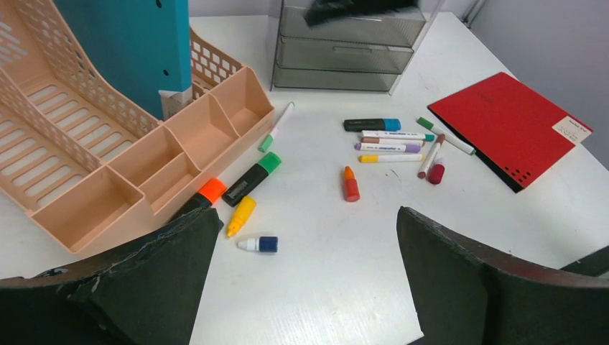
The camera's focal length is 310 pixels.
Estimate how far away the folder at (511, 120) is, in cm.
65.9
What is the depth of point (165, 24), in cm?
34.4
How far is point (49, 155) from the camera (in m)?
0.426
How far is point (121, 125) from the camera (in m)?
0.467
